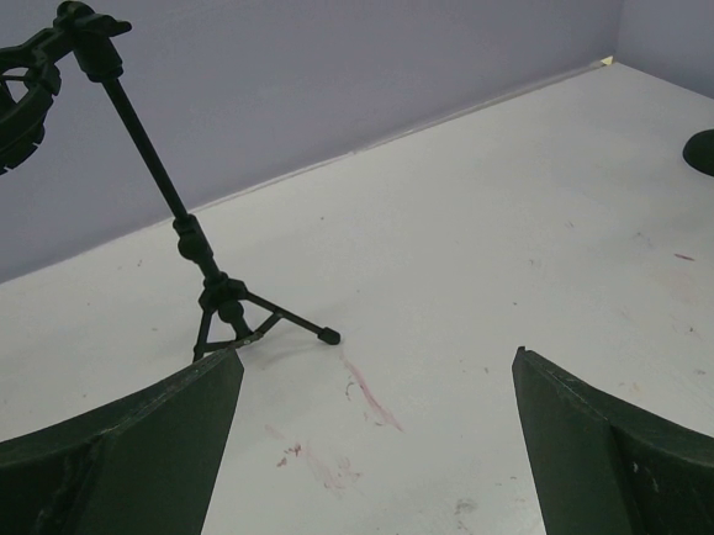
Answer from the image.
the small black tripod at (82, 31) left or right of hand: left
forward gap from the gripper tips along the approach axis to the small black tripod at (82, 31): 20.2 centimeters
